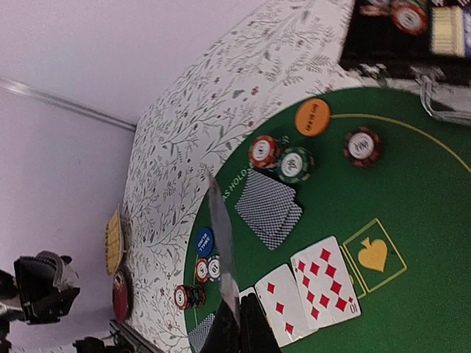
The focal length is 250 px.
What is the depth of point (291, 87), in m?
0.333
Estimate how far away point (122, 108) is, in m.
0.830
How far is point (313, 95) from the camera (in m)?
0.298
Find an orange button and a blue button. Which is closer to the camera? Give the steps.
Orange button: pixel (313, 115), depth ~ 28.5 cm
Blue button: pixel (204, 239), depth ~ 38.6 cm
Comparison: 28.5 < 38.6
Answer: orange button
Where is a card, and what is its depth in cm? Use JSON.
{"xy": [329, 301], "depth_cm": 21.1}
